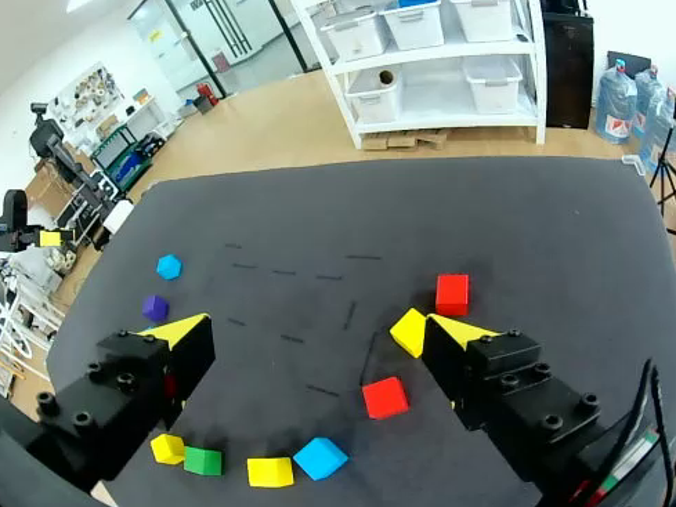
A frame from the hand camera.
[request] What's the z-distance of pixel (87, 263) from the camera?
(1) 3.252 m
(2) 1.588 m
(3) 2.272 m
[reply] (3)
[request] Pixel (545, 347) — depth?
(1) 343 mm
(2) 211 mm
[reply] (2)
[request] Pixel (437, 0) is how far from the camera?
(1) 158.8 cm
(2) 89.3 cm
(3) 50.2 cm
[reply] (2)
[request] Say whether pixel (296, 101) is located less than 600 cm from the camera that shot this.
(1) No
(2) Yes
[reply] (2)
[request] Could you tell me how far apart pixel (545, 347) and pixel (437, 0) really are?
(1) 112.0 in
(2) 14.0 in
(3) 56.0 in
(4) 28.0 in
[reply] (3)
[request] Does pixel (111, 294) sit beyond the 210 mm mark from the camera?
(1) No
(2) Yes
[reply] (2)
